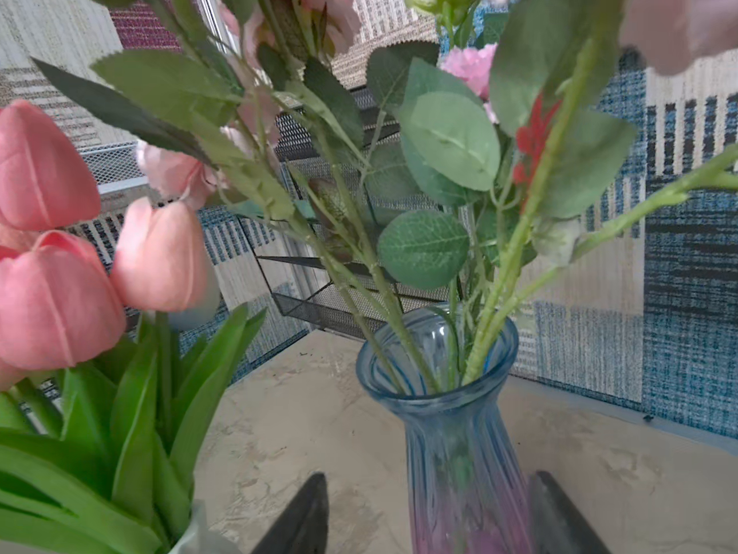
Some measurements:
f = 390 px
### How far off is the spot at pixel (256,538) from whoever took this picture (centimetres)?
Around 42.7 cm

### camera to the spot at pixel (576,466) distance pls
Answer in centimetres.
Around 37.5 cm

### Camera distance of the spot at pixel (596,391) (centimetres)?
Around 46.1 cm

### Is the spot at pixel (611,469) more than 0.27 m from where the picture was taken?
Yes

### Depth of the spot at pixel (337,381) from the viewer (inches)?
Around 25.6 in

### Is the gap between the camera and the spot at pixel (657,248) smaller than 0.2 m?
No

